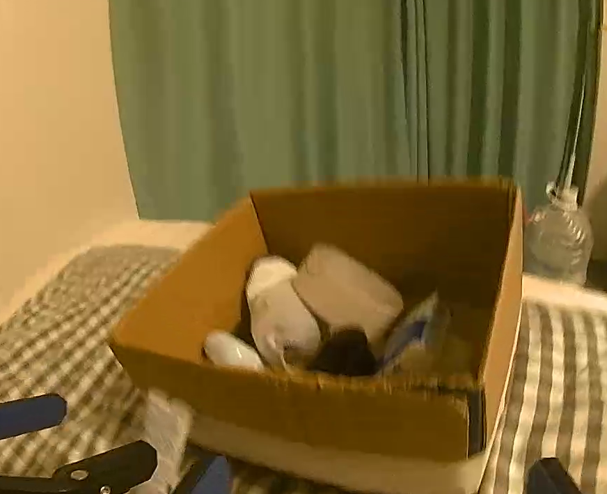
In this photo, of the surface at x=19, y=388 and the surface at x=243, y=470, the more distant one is the surface at x=19, y=388.
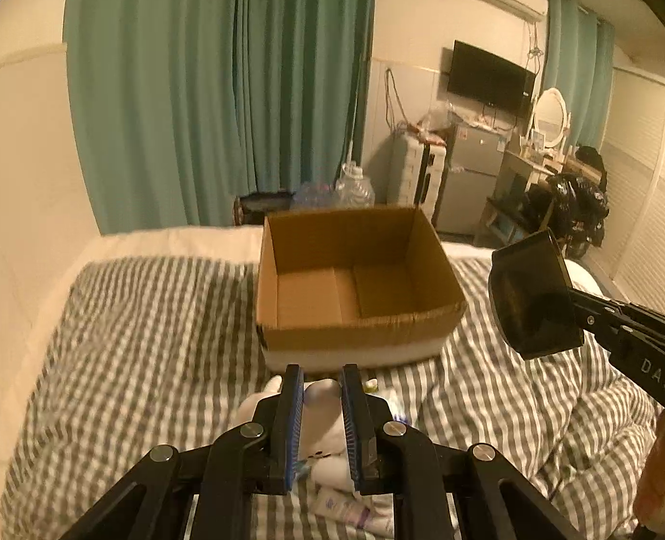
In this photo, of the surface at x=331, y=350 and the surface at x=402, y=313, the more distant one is the surface at x=402, y=313.
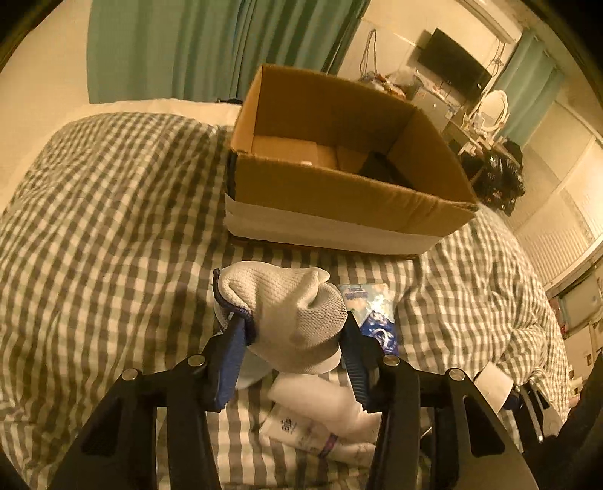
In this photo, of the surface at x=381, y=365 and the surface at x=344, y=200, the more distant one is the surface at x=344, y=200.
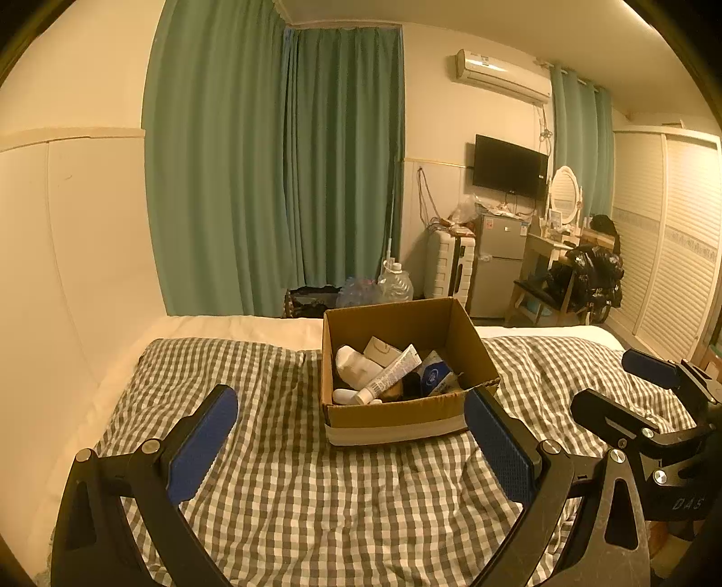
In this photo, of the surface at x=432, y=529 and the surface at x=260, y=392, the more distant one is the surface at x=260, y=392.
